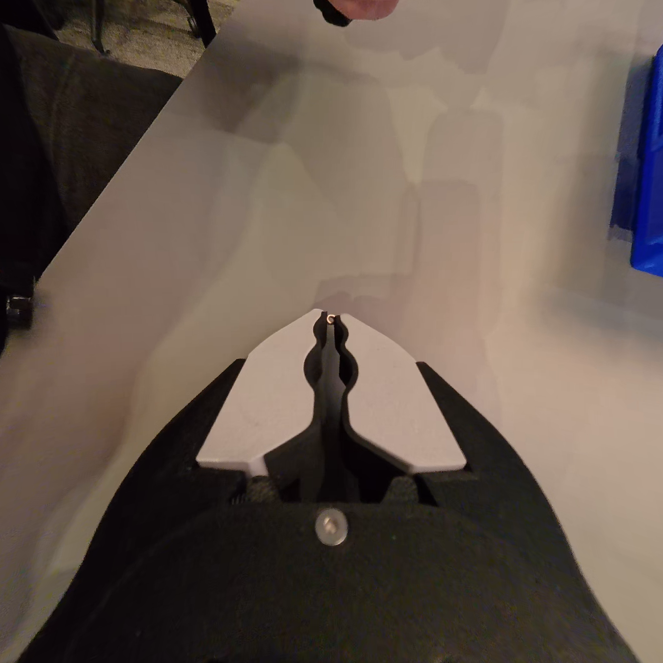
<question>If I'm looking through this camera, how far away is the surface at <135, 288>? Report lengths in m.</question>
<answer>The surface at <135, 288> appears at a camera distance of 0.162 m.</answer>
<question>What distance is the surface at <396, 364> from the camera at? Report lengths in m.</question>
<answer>The estimated depth of the surface at <396, 364> from the camera is 0.094 m.</answer>
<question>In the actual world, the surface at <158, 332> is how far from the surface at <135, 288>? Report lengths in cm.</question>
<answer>The Euclidean distance from the surface at <158, 332> to the surface at <135, 288> measures 3.2 cm.</answer>
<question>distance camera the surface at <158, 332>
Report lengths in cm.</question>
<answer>Seen from the camera, the surface at <158, 332> lies at a depth of 15.6 cm.</answer>
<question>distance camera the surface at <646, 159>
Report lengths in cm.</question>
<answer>The camera is separated from the surface at <646, 159> by 17.3 cm.</answer>
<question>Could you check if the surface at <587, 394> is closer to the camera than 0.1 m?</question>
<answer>No</answer>
